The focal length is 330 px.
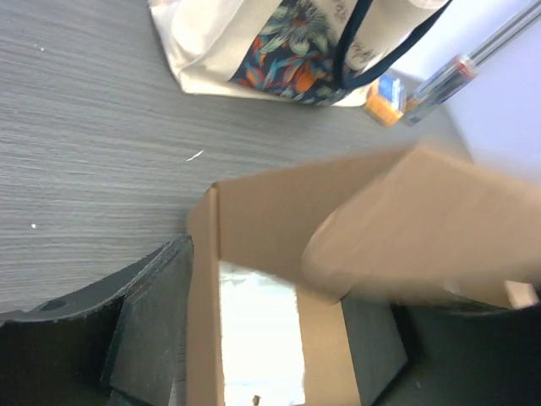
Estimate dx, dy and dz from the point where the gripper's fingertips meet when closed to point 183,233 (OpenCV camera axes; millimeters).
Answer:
(-77, 8, 154)

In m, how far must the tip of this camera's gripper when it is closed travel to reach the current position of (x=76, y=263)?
0.175

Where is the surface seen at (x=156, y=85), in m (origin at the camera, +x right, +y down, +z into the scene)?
(-0.128, -0.134, 0.370)

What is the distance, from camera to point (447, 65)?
575mm

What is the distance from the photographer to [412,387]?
76mm

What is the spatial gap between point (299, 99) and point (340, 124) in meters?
0.095

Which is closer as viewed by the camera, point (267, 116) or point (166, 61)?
point (166, 61)

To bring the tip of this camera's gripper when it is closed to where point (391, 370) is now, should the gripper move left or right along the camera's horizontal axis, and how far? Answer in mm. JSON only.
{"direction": "right", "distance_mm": 35}

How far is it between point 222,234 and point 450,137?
2.309ft

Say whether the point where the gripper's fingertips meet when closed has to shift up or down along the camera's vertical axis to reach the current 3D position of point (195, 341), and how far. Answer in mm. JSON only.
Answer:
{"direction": "down", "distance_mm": 80}

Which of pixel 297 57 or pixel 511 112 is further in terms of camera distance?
pixel 511 112

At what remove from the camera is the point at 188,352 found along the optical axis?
0.814ft

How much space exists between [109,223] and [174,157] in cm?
9.7

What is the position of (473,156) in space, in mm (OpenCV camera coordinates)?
(481, -116, 780)

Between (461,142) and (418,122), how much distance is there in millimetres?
190

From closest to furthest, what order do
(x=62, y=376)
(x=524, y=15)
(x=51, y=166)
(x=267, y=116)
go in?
(x=62, y=376)
(x=51, y=166)
(x=267, y=116)
(x=524, y=15)

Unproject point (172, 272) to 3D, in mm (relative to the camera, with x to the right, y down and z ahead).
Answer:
(-36, 25, 122)

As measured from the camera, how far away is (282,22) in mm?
351

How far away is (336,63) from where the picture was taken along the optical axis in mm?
319

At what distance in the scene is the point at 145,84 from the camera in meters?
0.363

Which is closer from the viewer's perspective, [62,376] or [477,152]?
[62,376]

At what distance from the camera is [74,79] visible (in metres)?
0.320

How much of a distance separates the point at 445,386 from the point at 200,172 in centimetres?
30.7

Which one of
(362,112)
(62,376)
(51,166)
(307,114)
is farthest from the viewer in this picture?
(362,112)

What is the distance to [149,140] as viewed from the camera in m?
0.331

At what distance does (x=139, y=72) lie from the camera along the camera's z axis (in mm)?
366

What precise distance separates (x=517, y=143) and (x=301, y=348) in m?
0.714
